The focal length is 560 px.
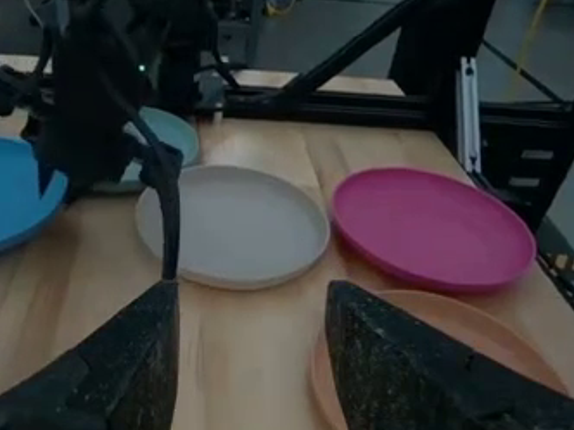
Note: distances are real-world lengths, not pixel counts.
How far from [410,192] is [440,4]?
10.98 inches

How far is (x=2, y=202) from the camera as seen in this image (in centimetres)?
50.5

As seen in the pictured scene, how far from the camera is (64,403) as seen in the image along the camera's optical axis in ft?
0.193

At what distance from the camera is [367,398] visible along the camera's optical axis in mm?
89

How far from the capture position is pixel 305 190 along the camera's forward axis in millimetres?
638

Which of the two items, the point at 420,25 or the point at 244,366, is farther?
the point at 420,25

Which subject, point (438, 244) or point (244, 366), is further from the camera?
point (438, 244)

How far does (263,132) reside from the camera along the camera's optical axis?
0.738 metres

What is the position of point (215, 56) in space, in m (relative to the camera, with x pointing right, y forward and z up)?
(-0.097, 0.743, 0.213)

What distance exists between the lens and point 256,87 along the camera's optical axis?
806 millimetres

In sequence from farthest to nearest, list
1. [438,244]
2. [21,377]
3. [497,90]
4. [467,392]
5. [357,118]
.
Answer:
1. [497,90]
2. [357,118]
3. [438,244]
4. [21,377]
5. [467,392]

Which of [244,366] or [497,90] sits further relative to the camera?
[497,90]

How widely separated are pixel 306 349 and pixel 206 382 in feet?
0.280

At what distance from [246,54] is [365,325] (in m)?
3.168

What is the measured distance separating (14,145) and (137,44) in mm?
279

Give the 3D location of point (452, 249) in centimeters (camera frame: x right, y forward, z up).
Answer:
(15.9, 57.3, -3.4)

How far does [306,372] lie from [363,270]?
14.1cm

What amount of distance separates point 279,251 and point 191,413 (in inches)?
7.74

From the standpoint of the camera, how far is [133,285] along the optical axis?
17.84 inches

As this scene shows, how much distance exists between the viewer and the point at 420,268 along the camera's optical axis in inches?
21.22

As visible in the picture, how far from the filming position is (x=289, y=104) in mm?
775

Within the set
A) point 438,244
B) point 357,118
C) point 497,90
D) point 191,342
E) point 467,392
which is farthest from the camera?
point 497,90

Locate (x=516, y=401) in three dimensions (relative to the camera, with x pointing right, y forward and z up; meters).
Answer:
(0.025, 0.066, -0.021)
